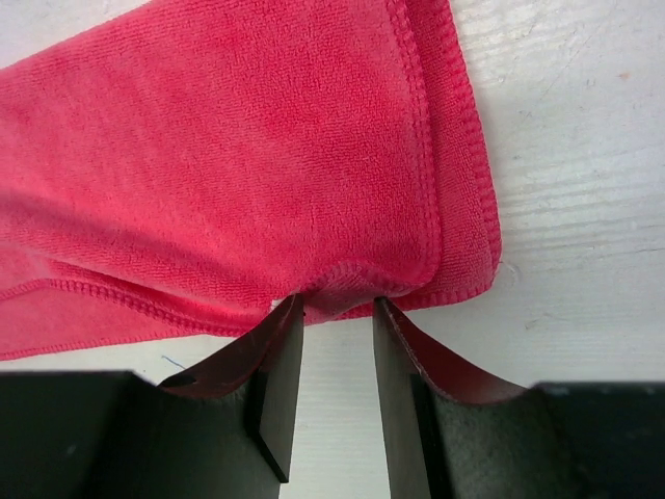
the spot at pixel (x=2, y=290)/the spot at pixel (x=324, y=90) closer to camera - The spot at pixel (x=324, y=90).
the spot at pixel (x=74, y=281) or the spot at pixel (x=63, y=72) farther away - The spot at pixel (x=74, y=281).
the spot at pixel (x=374, y=372) vs the spot at pixel (x=558, y=69) depth delta - 58mm.
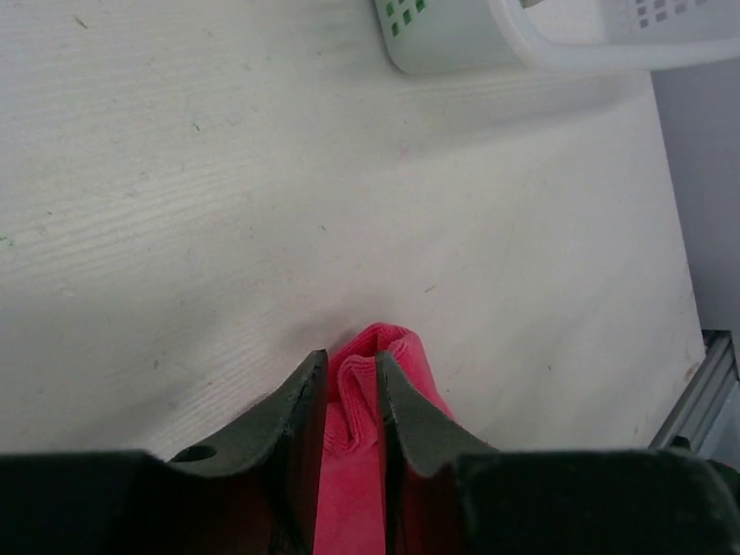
the spot at pixel (x=68, y=138)/the spot at pixel (x=436, y=213) closer to camera - The spot at pixel (x=68, y=138).
the spot at pixel (x=82, y=216) or the spot at pixel (x=463, y=79) farther away - The spot at pixel (x=463, y=79).
the spot at pixel (x=517, y=202) vs the spot at pixel (x=347, y=526) depth delta - 106mm.
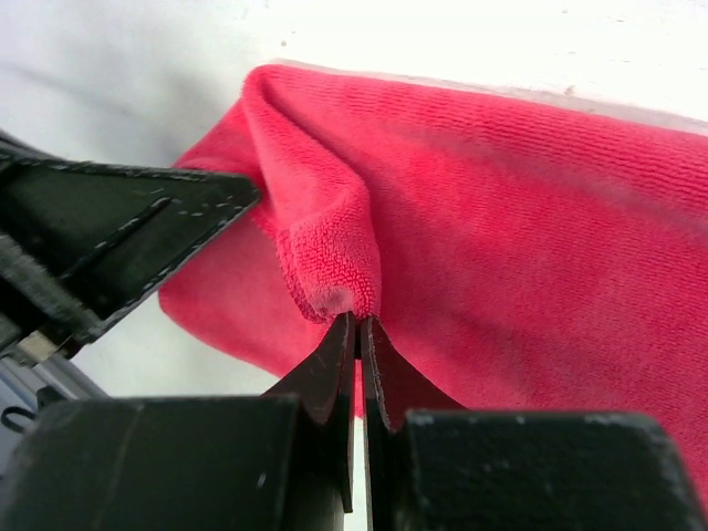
the spot at pixel (x=690, y=193)/the spot at pixel (x=101, y=208) closer to camera - The spot at pixel (x=690, y=193).
the spot at pixel (x=122, y=56) or the spot at pixel (x=613, y=458) farther away - The spot at pixel (x=122, y=56).
the spot at pixel (x=114, y=55) vs the spot at pixel (x=630, y=188) depth delta - 121mm.
